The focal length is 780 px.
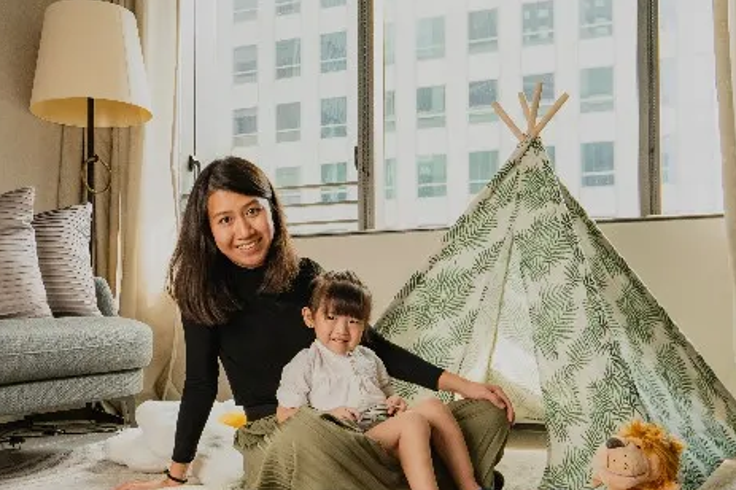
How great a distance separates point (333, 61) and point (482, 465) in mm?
2477

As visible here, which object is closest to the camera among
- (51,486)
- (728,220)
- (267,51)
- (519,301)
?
(51,486)

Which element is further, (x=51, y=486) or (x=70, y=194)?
(x=70, y=194)

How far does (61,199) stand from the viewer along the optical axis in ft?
11.2

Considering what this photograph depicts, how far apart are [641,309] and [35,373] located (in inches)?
61.8

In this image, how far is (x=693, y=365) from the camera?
2106mm

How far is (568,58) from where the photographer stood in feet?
11.0

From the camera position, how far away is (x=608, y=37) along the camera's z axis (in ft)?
10.8

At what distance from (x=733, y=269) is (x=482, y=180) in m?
1.12

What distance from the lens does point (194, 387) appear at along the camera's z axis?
1.57 metres

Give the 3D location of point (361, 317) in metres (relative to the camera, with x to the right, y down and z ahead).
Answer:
(-0.01, 0.14, 1.51)

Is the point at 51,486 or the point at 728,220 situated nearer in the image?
the point at 51,486

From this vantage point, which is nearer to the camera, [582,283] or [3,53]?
[582,283]

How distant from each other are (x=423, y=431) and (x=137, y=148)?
7.71ft

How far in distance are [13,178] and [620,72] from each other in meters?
2.49

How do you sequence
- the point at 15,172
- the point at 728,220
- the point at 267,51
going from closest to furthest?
the point at 728,220, the point at 15,172, the point at 267,51

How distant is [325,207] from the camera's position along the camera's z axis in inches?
144

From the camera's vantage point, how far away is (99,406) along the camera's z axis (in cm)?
304

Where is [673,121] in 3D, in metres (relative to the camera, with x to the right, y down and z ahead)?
(1.16, -0.46, 3.09)

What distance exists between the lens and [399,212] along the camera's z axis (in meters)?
3.49

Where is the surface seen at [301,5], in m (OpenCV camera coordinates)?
(-0.32, -1.12, 3.77)

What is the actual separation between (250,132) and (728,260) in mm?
2236

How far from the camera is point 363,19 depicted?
351 cm
